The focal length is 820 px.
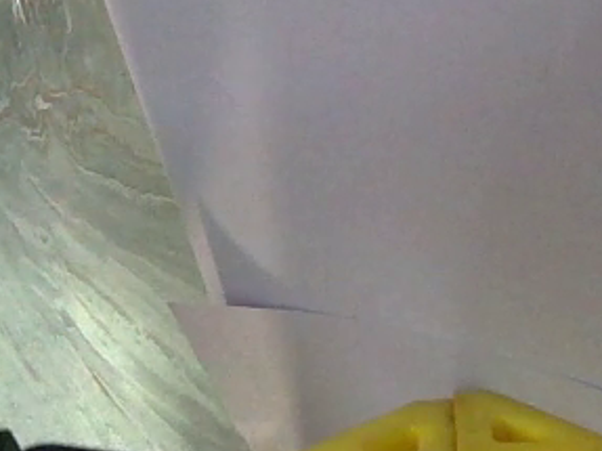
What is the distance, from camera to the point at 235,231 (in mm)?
127

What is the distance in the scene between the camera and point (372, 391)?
11.2 centimetres

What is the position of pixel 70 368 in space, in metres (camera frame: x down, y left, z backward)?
(0.042, 0.068, -0.271)

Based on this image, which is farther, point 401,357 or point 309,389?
point 309,389

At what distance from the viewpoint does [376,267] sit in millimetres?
99

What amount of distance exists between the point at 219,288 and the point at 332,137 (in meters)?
0.051

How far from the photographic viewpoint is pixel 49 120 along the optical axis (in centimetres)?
19.2

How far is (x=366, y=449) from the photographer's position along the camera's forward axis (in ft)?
0.266

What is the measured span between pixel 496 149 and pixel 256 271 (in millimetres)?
59

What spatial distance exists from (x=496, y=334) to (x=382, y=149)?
23 millimetres

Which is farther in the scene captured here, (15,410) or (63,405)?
(15,410)

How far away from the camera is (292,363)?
0.420 ft

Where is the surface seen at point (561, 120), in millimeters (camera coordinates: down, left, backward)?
(-9, -22, -66)

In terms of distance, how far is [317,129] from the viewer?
0.098 metres

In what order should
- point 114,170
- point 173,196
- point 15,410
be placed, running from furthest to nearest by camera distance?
point 15,410 > point 114,170 > point 173,196

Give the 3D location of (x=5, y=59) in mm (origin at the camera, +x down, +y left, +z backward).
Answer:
(-40, 69, -205)

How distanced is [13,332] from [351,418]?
23.6 cm

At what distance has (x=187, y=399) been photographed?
0.183 meters

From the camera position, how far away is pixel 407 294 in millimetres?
96

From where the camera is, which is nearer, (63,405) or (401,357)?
(401,357)

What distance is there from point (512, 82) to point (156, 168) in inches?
3.61

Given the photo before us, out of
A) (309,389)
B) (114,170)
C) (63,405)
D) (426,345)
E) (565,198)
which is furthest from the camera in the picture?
(63,405)

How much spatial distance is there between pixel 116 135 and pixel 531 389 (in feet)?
0.331
